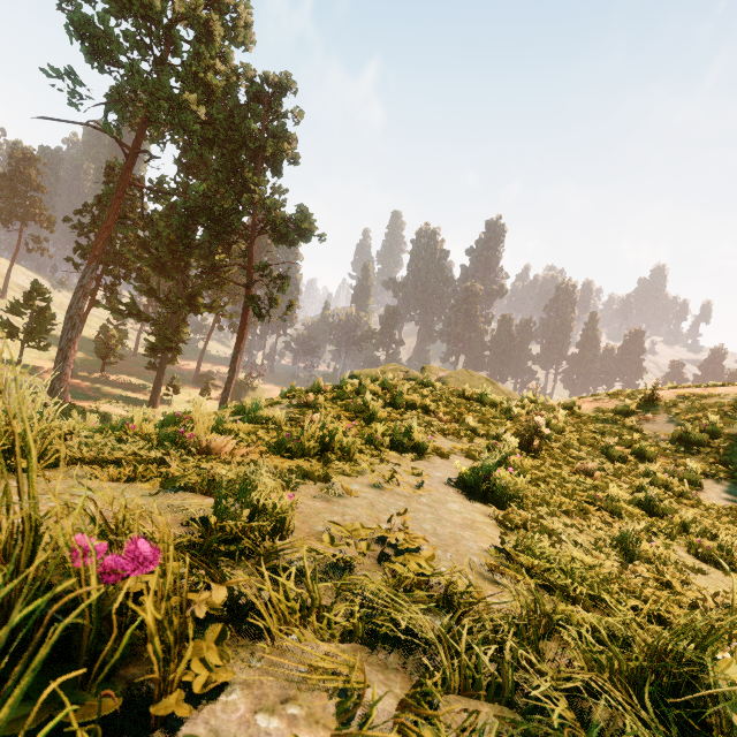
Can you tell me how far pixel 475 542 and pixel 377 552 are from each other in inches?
37.8

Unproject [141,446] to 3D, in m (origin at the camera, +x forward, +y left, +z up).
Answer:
(2.79, 1.72, -0.59)

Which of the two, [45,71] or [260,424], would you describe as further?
[45,71]

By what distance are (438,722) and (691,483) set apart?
9.75m

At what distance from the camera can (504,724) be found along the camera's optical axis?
0.77 meters

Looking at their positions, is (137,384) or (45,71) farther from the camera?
(137,384)

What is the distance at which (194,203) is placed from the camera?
28.7m

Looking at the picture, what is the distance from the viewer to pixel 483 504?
3629 millimetres

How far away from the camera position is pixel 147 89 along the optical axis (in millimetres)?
25641

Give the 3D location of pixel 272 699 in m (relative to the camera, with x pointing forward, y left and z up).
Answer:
(0.72, 0.19, -0.64)

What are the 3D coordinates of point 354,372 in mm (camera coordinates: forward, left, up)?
(16703, 652, -183)

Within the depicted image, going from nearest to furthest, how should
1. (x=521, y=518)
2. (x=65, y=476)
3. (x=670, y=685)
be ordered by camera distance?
(x=670, y=685) < (x=65, y=476) < (x=521, y=518)

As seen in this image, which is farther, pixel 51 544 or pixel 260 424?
pixel 260 424

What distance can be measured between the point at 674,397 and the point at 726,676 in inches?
594

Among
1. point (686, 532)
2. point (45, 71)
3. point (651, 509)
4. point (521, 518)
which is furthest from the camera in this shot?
point (45, 71)

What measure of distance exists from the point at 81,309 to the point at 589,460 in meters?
34.2

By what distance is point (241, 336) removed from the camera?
31.0m

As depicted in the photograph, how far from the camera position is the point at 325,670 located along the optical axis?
85 cm

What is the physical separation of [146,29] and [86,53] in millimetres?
5415

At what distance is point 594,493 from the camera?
16.6 feet

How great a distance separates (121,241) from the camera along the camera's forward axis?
136 feet

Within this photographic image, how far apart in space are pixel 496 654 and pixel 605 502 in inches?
186

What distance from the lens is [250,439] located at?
4133 millimetres
